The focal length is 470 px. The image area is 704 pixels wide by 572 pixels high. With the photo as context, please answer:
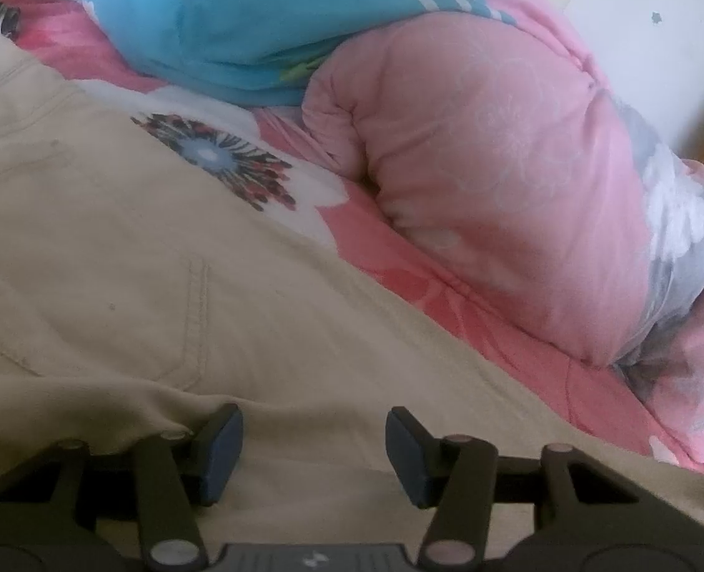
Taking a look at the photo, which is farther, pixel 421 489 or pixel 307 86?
pixel 307 86

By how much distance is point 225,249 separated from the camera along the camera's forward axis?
22.0 cm

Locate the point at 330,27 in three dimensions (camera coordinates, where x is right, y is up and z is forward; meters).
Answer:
(-0.013, 0.201, 0.322)

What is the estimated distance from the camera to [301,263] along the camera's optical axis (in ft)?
0.832

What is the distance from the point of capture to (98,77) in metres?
0.311

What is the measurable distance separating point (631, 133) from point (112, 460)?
0.495 meters

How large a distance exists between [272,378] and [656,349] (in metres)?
0.492

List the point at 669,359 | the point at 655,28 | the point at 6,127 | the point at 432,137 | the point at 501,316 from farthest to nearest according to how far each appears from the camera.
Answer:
1. the point at 655,28
2. the point at 669,359
3. the point at 501,316
4. the point at 432,137
5. the point at 6,127

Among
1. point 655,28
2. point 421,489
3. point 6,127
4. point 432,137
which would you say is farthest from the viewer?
point 655,28

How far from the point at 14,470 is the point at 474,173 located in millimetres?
339

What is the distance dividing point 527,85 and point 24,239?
1.136ft

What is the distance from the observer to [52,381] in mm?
87

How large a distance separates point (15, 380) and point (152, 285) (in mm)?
94

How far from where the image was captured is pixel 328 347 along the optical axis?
0.699 feet

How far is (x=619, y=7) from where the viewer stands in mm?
1776

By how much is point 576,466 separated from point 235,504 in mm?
96

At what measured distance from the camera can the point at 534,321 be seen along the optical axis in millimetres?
395

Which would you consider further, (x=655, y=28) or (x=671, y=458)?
(x=655, y=28)

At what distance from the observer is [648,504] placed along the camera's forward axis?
6.5 centimetres

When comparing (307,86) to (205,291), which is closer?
(205,291)

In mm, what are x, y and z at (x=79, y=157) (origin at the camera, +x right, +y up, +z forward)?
(-131, 65, 194)

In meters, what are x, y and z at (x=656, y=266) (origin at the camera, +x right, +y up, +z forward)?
(0.297, 0.022, 0.385)

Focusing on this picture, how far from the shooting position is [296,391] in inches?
7.14
